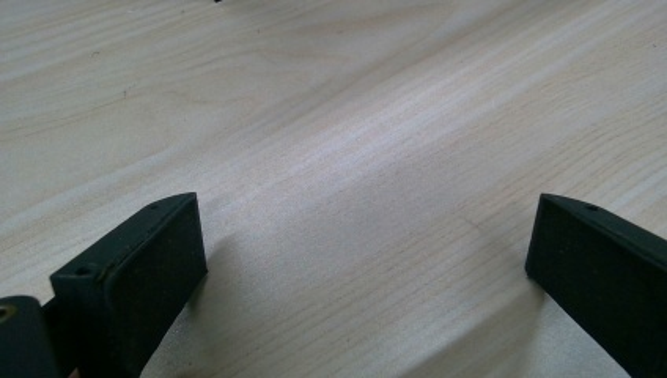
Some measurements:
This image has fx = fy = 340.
Query: Please give distance of pixel x=331, y=175 from pixel x=364, y=51.
(A) 23 centimeters
(B) 12 centimeters
(C) 3 centimeters
(D) 6 centimeters
Result: (D)
Query: Checking: how far is pixel x=40, y=40 from pixel x=343, y=352?
(A) 30 centimeters
(B) 17 centimeters
Result: (B)
Query: Let me know whether pixel x=576, y=289 is farther from the camera than 4 centimeters.
(A) Yes
(B) No
Result: (A)
Query: Is it more than 6.8 centimeters from the camera to pixel x=82, y=101?
(A) Yes
(B) No
Result: (A)
Query: is pixel x=331, y=175 more distant from the lens than pixel x=364, y=51
(A) No
(B) Yes
Result: (A)
